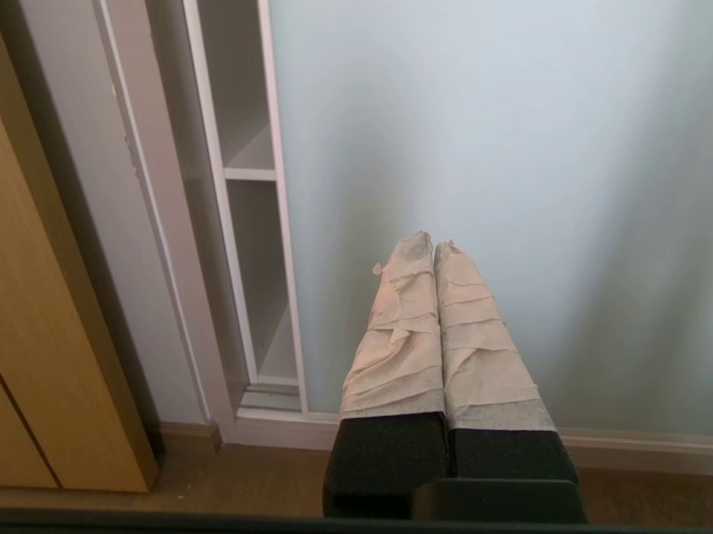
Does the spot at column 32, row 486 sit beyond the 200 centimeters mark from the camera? nope
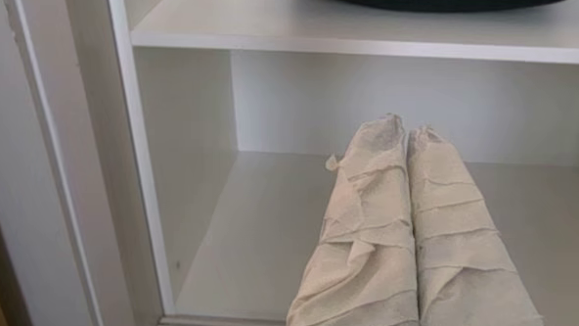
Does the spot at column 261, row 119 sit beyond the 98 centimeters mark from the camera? yep
